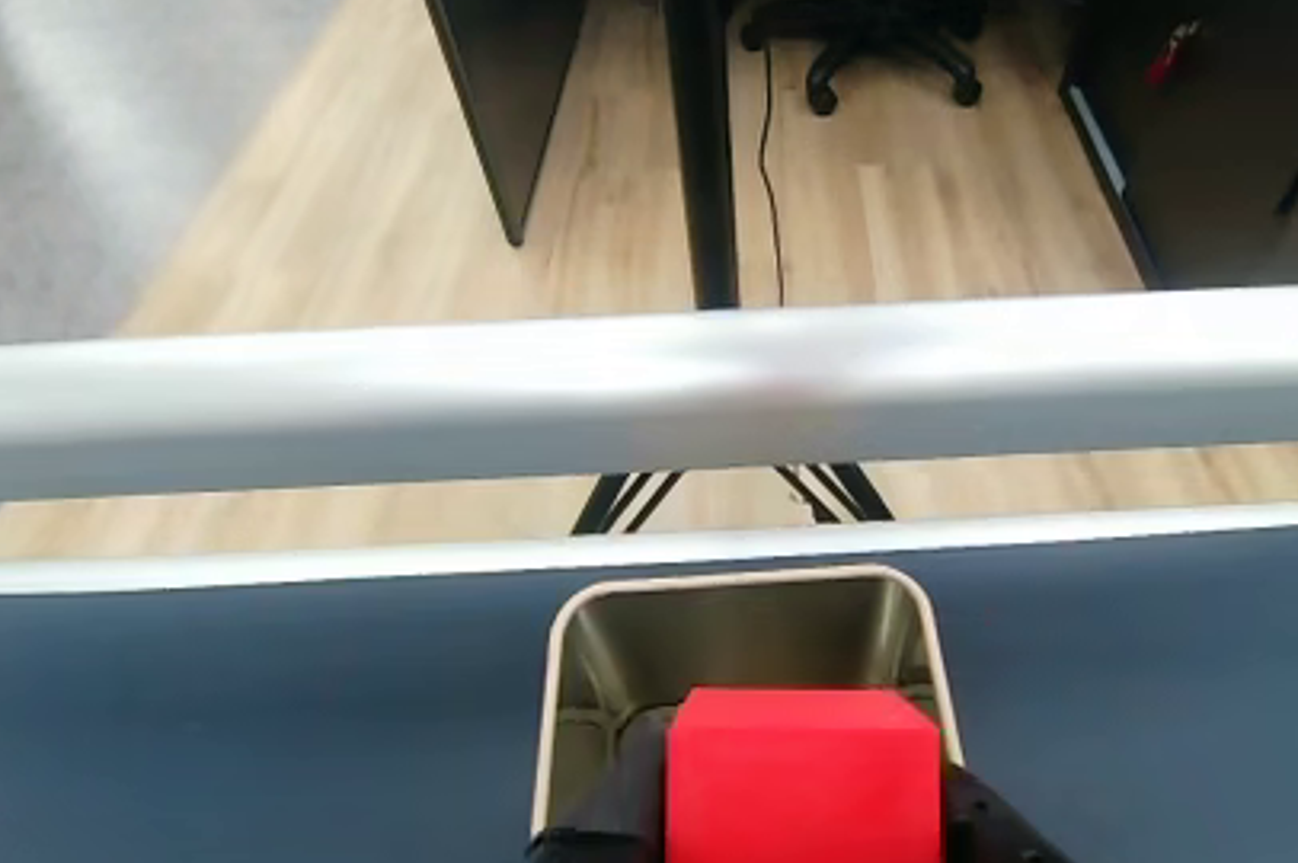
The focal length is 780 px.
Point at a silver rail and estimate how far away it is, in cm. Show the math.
Pixel: (720, 378)
Endpoints: (776, 310), (782, 460)
Size in the image = sqrt((782 - 776)^2 + (460 - 310)^2) = 150 px
Actual size ≈ 4.1 cm
Distance = focal length * actual size / size in the image = 780 * 4.1 / 150 = 21.3 cm
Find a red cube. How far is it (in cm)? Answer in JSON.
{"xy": [797, 851], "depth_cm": 11.1}
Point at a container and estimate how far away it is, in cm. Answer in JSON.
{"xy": [752, 621], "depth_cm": 18.6}
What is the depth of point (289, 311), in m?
1.615
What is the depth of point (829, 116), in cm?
182.4
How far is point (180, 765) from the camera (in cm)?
24.5
